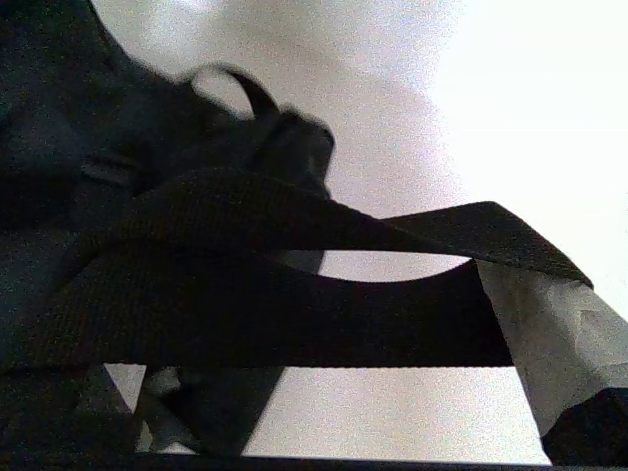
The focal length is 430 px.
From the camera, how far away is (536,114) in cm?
48.5

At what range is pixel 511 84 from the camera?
0.464 metres

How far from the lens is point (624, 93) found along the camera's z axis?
18.26 inches

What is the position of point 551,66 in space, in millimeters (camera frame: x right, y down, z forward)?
(243, -173, 446)

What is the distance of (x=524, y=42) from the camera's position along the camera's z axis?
0.428 m

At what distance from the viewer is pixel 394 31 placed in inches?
16.81

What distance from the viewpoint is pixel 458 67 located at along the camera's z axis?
451mm

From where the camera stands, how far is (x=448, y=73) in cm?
45.7

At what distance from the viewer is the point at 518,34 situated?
1.389ft

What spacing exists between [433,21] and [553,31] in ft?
0.375

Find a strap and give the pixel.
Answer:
(264, 307)

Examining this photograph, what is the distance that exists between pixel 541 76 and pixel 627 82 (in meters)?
0.086

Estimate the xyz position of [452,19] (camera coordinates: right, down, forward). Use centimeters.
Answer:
(13.3, -20.8, 41.7)
